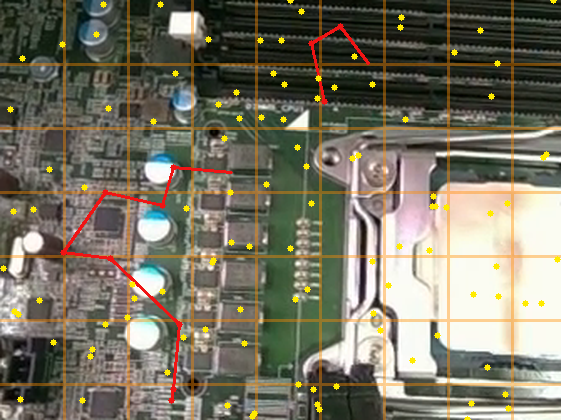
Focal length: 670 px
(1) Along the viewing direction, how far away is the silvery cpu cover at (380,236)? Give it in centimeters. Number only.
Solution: 17.4
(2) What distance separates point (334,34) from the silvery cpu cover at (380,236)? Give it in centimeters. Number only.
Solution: 5.9
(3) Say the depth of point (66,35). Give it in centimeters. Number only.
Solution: 18.8
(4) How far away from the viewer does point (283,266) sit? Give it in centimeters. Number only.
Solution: 17.6
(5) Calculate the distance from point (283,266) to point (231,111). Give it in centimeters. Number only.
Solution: 4.5
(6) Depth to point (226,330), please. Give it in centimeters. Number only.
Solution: 16.9
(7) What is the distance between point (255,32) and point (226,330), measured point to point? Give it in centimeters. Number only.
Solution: 8.2
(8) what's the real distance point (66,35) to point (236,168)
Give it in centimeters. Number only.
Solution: 6.5
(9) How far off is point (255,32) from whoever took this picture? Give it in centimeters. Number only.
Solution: 18.7
